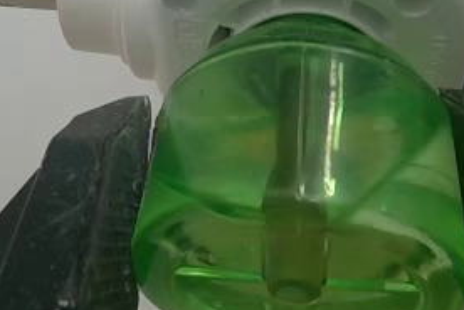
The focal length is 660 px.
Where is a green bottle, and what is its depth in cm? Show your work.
Location: (300, 226)
Opposite edges: (147, 184), (458, 184)
Apparent size = 458 - 147 = 311 px
True size ≈ 3.6 cm
Distance from the camera = focal length · true size / apparent size = 660 · 3.6 / 311 = 7.6 cm
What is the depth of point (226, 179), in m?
0.074
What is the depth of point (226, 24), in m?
0.095
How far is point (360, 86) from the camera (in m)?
0.078
